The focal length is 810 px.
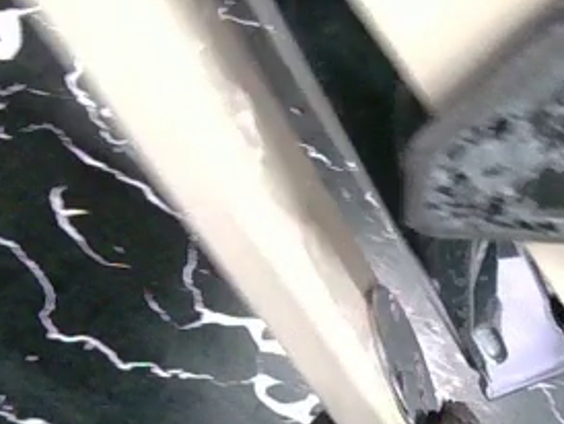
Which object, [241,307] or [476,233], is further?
[241,307]

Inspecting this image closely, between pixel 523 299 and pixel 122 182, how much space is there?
0.473 ft

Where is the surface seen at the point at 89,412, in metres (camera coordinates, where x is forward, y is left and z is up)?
(0.228, 0.053, -0.056)

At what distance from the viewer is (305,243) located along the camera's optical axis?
4.35 inches

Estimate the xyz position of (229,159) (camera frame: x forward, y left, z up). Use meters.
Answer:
(0.097, 0.006, 0.006)

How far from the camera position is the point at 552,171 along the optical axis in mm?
88

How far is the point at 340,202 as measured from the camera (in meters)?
0.25

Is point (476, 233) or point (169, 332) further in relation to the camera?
point (169, 332)

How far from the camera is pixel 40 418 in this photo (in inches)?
8.86

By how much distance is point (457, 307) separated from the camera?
123mm

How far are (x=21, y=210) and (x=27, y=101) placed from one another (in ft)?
0.10

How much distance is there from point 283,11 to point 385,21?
1.8 centimetres

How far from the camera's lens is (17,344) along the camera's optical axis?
0.740 feet

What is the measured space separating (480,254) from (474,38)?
0.04 m

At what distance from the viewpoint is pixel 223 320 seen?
0.24 m

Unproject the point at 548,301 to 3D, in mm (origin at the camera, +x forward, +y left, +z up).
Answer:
(119, -41, -14)

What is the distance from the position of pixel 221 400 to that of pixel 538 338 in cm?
13.4

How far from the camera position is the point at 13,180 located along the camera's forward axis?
0.755 ft

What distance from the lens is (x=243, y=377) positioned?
0.24 metres

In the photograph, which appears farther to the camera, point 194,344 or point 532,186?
point 194,344
